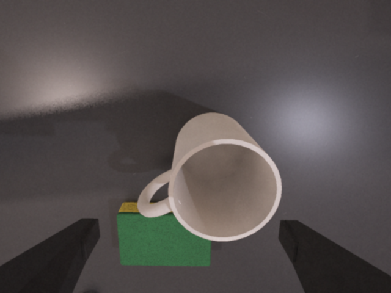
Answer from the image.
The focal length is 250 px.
Comparing the sponge at 158,240 with the spot at 311,257, the object at greater depth is the sponge at 158,240.
The Euclidean distance from the sponge at 158,240 to the spot at 110,159 measures 0.10 m.
The mug at 217,181 appears at a camera distance of 0.26 m.
